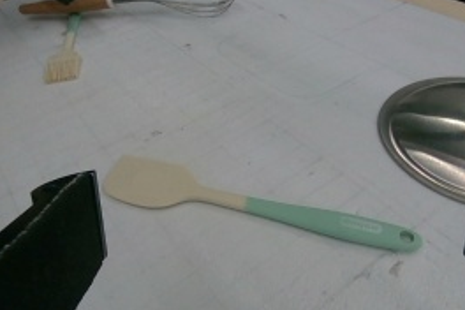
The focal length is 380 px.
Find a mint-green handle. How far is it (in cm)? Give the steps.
Pixel: (346, 226)
Edge pixels: (247, 204), (419, 244)
Span in pixels = sqrt((419 - 247)^2 + (244 - 204)^2) = 177 px
True span: about 10.3 cm
Depth = focal length * true span / span in pixels = 380 * 10.3 / 177 = 22.1 cm
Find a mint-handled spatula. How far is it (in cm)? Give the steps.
Pixel: (154, 184)
Edge pixels: (107, 175), (420, 237)
Span in pixels = sqrt((420 - 107)^2 + (237 - 175)^2) = 319 px
True span: about 20.9 cm
Depth = focal length * true span / span in pixels = 380 * 20.9 / 319 = 24.9 cm
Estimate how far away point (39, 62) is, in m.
0.407
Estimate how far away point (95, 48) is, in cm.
42.0
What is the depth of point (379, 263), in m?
0.213
